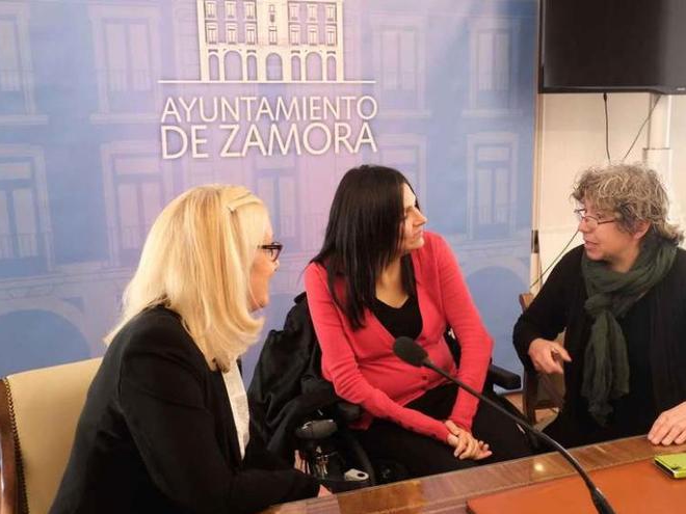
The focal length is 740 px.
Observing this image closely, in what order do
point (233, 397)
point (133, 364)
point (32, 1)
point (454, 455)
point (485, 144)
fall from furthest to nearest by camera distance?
1. point (485, 144)
2. point (32, 1)
3. point (454, 455)
4. point (233, 397)
5. point (133, 364)

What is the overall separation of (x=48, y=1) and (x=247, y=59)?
2.17ft

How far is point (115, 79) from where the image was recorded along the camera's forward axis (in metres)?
2.55

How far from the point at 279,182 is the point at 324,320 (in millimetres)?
979

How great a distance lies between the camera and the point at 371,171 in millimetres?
1994

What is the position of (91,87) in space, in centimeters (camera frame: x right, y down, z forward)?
(-84, -57, 254)

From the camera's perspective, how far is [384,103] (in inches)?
113

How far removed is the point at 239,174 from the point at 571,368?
140cm

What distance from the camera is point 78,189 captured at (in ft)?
8.46

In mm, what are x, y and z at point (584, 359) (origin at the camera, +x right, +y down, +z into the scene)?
(631, 269, 1900)

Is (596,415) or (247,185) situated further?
(247,185)

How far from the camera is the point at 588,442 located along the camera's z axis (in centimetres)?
188

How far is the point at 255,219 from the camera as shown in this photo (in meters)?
1.36

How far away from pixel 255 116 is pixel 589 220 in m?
1.35

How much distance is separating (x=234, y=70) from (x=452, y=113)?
0.88 metres

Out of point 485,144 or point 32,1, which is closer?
point 32,1

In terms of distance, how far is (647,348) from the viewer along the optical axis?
6.02ft

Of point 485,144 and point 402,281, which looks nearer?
point 402,281

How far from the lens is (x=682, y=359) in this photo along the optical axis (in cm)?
180

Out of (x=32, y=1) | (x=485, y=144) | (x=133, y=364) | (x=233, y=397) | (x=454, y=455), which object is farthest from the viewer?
(x=485, y=144)

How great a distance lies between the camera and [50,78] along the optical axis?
2.49 meters

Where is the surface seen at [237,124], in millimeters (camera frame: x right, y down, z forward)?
(-382, -483, 2718)

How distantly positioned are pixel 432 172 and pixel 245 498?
6.47ft
